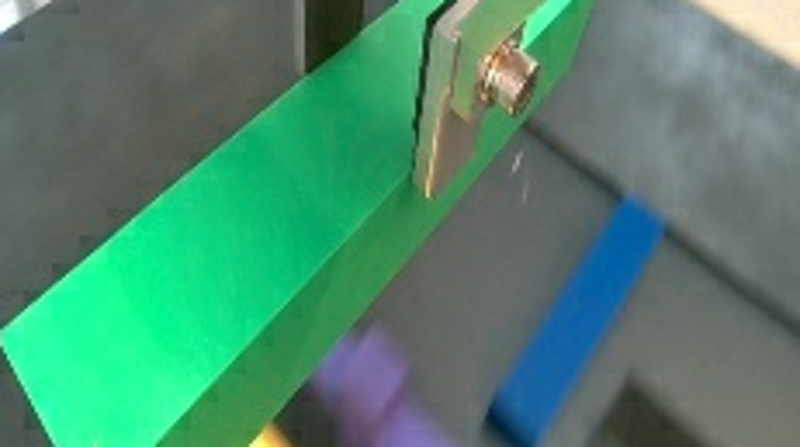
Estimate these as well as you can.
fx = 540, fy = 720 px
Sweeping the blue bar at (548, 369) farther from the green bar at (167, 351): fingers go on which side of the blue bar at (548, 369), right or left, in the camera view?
left
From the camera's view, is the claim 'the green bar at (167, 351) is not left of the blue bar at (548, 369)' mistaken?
yes
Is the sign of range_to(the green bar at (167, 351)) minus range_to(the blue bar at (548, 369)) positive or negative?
negative
